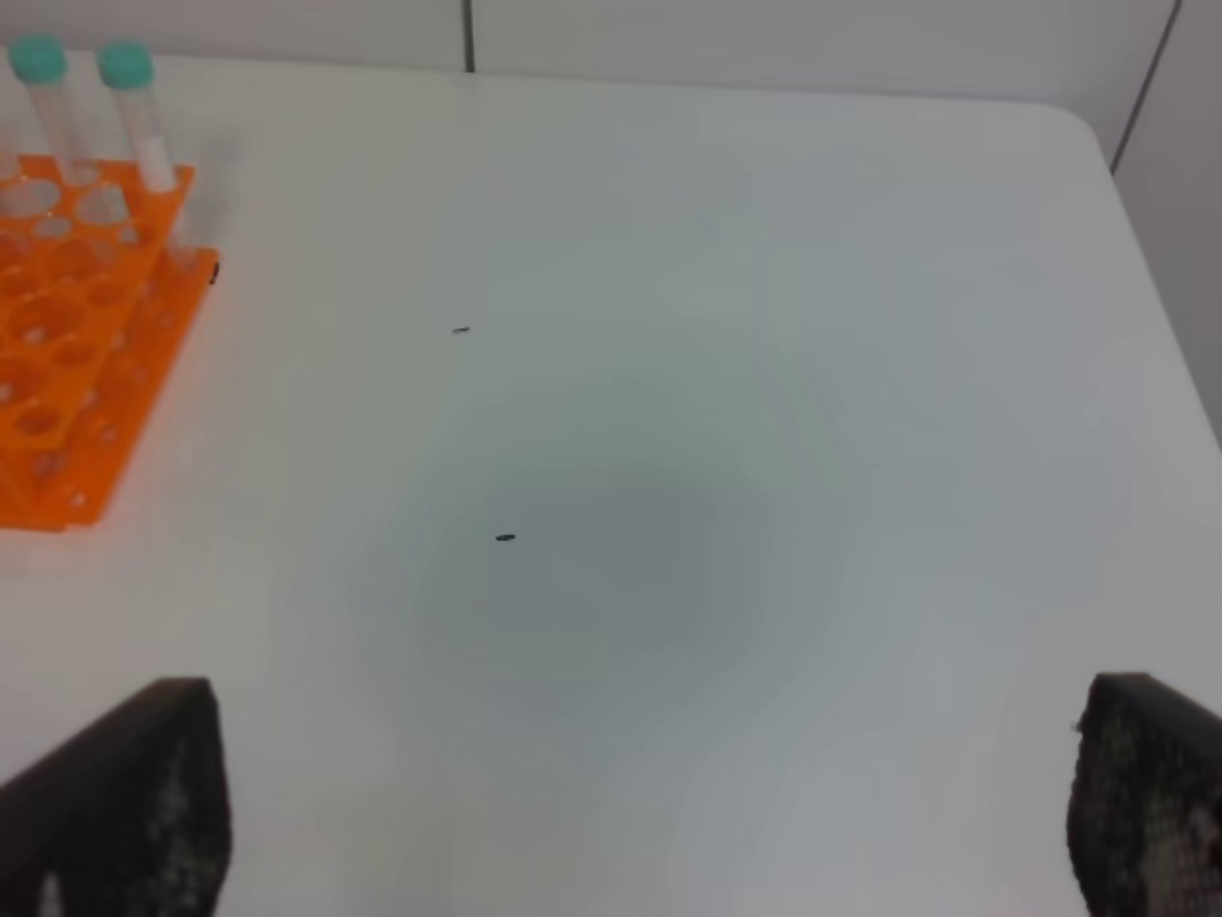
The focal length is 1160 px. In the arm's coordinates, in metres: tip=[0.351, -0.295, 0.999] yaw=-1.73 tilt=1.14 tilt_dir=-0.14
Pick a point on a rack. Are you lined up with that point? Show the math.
Rack: pixel (67, 363)
Spot straight below the gripper: below the picture
Offset right in the picture ≈ -0.216 m
Offset up in the picture ≈ 0.289 m
Picture right, in the arm's axes = (cos(yaw), sin(yaw)) = (cos(-1.73), sin(-1.73)) = (-0.159, -0.987)
Picture up, in the arm's axes = (-sin(yaw), cos(yaw)) = (0.987, -0.159)
Move = offset right * picture right + offset up * picture up = -0.216 * (-0.159, -0.987) + 0.289 * (0.987, -0.159) = (0.320, 0.167) m
Goal = tip + move = (0.351, -0.295) + (0.320, 0.167) = (0.671, -0.128) m
Distance to move = sqrt(0.320^2 + 0.167^2) = 0.361 m
Lined up (within 0.02 m)? 0.361 >= 0.02, so no
